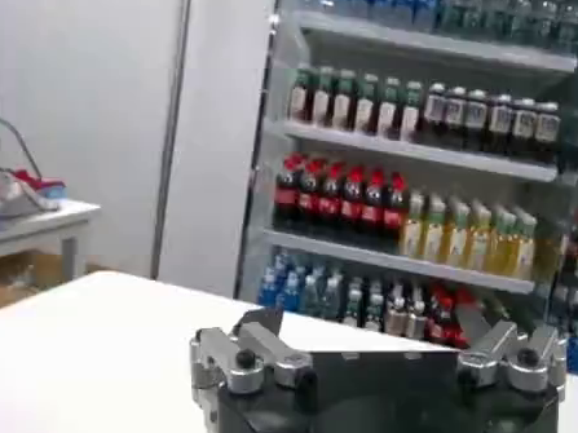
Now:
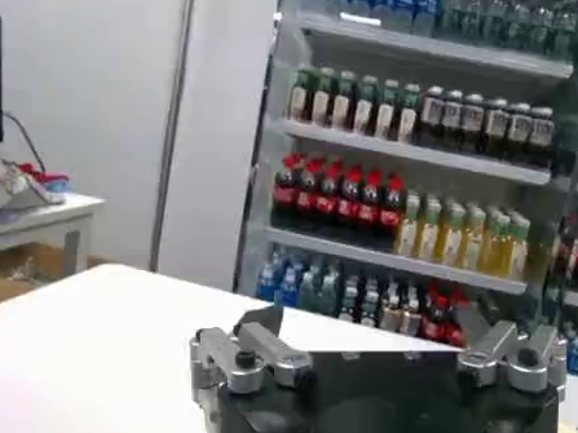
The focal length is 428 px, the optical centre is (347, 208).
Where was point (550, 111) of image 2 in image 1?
[555, 106]
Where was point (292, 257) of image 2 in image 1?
[295, 261]
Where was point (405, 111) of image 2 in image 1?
[407, 110]
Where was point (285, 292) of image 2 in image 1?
[287, 296]
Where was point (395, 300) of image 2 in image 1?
[400, 302]
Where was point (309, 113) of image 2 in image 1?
[309, 113]
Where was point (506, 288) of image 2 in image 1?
[513, 288]
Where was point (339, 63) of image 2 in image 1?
[338, 62]
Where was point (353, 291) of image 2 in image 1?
[357, 294]
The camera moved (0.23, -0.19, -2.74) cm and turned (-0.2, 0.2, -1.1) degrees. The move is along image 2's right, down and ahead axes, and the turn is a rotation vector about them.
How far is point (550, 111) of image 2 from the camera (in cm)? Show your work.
In image 1: (555, 106)
Lens distortion: small
Corrected for the turn = (555, 106) rotated by (0.2, -0.2, 1.1) degrees = (555, 109)
Disparity in x = 555 - 550 = 5 px, too small to triangulate
Estimated depth: about 136.1 cm
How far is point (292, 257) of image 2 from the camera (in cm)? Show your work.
In image 1: (295, 261)
Lens distortion: small
Corrected for the turn = (295, 261) rotated by (0.2, -0.2, 1.1) degrees = (293, 258)
Disparity in x = 293 - 292 = 1 px, too small to triangulate
Estimated depth: about 162.5 cm
